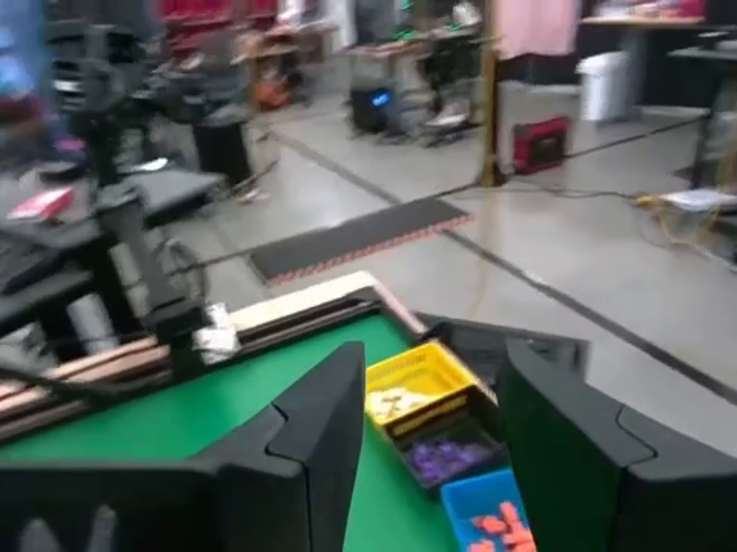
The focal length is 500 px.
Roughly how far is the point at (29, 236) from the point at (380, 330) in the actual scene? 89.9 cm
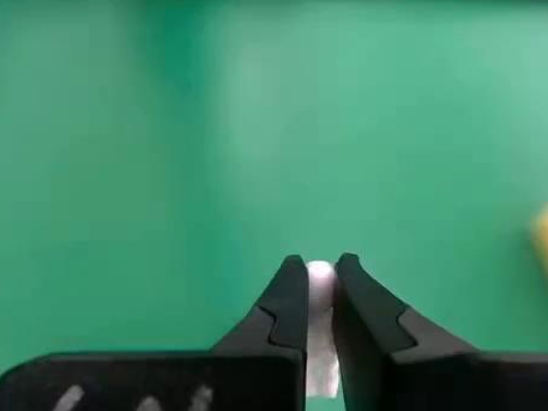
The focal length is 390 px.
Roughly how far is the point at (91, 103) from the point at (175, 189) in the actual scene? 7.7 cm
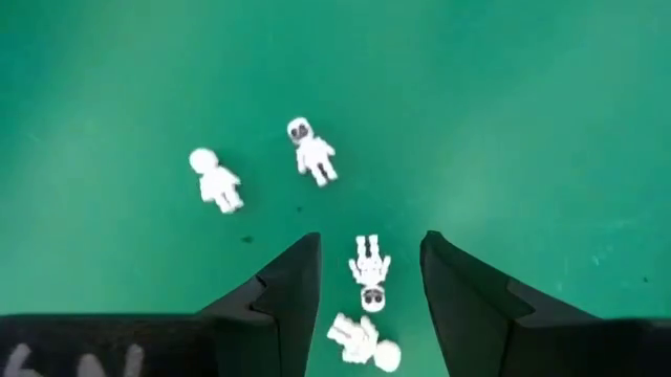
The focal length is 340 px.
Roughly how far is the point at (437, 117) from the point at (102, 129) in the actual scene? 18.3 cm
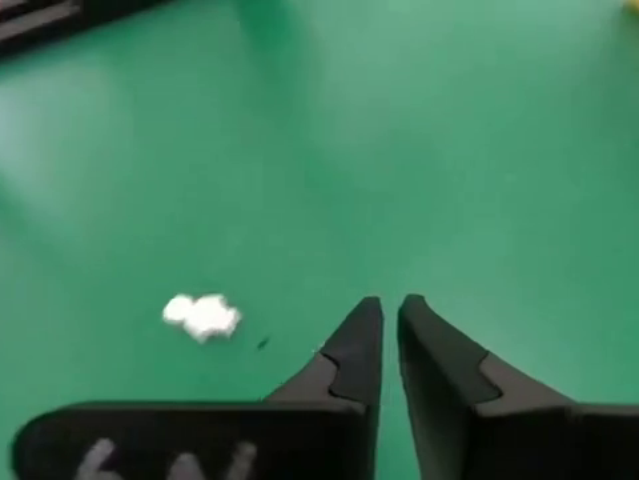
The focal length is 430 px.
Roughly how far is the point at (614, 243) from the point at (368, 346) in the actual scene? 18.2 cm
